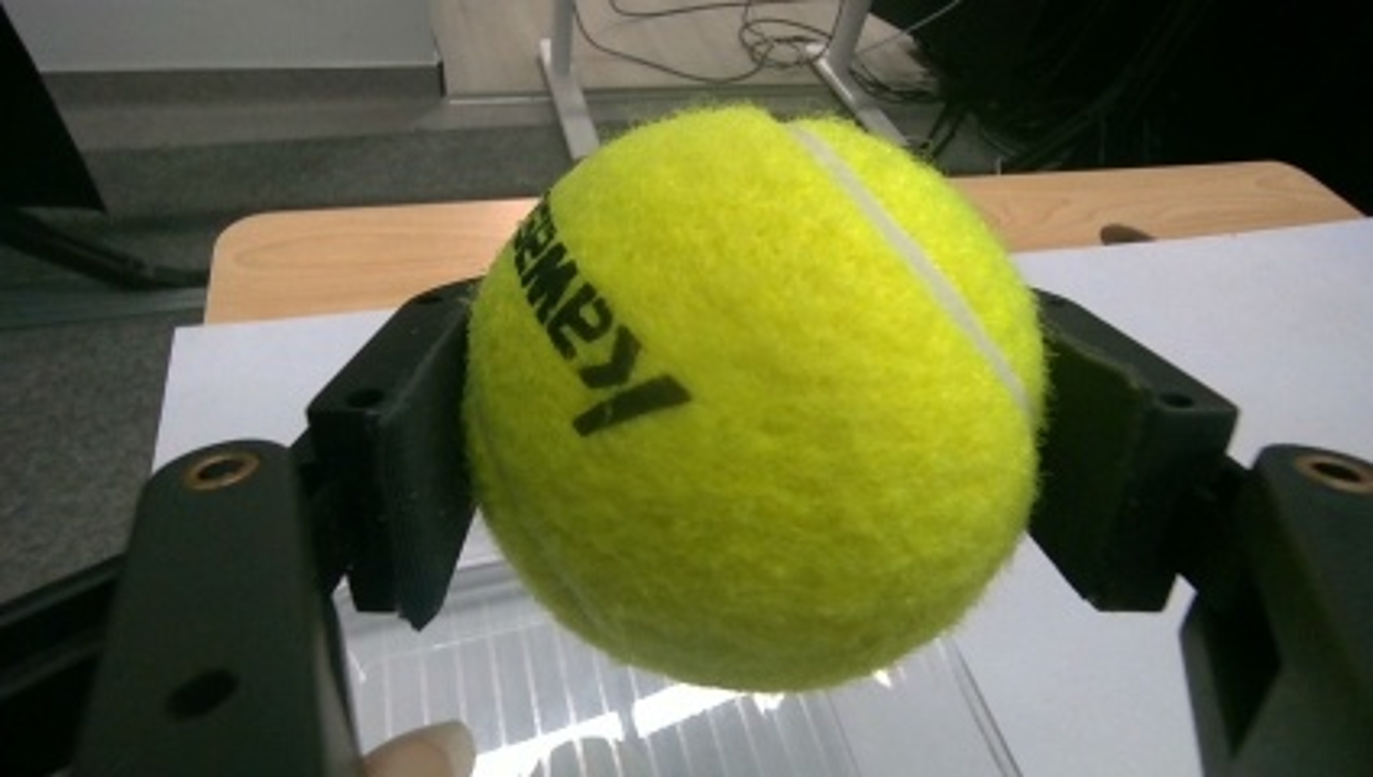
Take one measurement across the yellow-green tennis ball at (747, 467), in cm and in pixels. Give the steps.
Actual span ~ 4.9 cm
Edge pixels: (729, 684), (777, 123)
Apparent span = sqrt((777 - 729)**2 + (684 - 123)**2) = 563 px
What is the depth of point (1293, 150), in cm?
124.2
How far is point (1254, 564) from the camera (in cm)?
6.5
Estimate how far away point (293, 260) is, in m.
0.344
